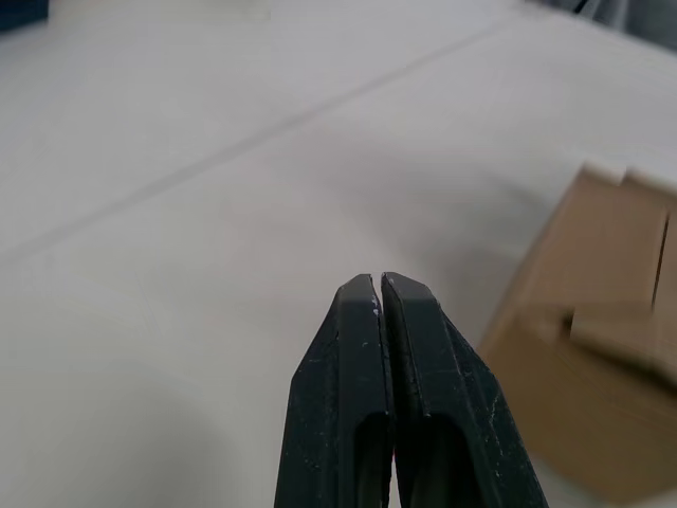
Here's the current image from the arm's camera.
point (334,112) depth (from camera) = 0.317 m
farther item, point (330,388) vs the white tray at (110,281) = white tray not visible
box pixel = (593,348)
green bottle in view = nope
